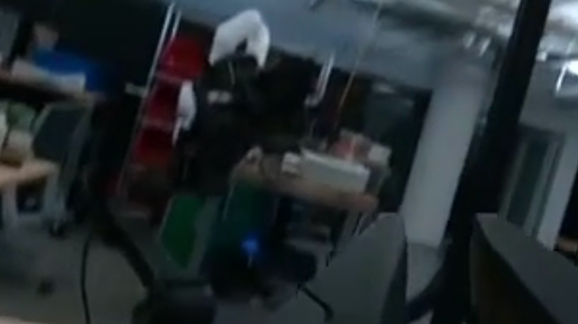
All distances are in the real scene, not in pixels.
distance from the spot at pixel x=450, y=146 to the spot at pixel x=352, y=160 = 221cm
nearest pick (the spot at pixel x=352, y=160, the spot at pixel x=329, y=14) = the spot at pixel x=352, y=160
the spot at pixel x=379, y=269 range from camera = 8cm
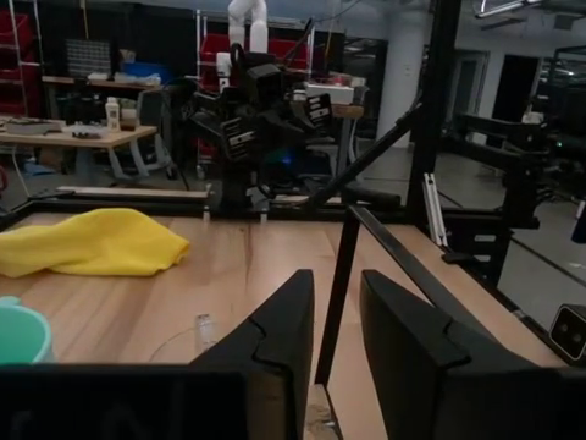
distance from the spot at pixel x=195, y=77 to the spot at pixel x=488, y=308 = 387cm
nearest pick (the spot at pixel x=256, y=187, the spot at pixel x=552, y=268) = the spot at pixel x=256, y=187
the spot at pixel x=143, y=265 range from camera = 53cm
